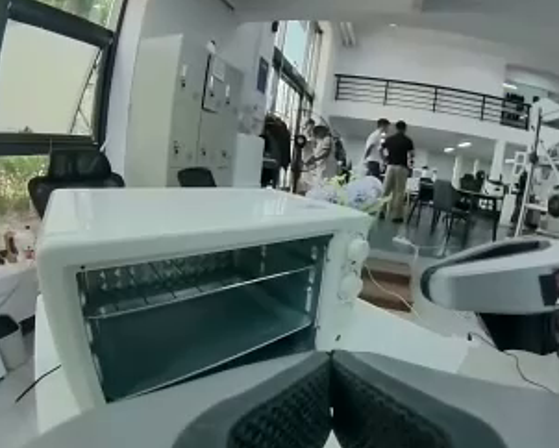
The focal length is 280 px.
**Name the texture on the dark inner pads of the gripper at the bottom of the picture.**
Bumpy, grid-like texture

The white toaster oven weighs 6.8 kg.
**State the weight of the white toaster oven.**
The white toaster oven weighs 6.8 kg.

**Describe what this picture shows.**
A white toaster oven sits on a white table in front of a gripper, with people standing in a bright room with lockers, chairs and a railed balcony behind it.

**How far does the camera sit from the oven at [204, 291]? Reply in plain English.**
Roughly 53 cm.

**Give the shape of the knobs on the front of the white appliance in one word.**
Round

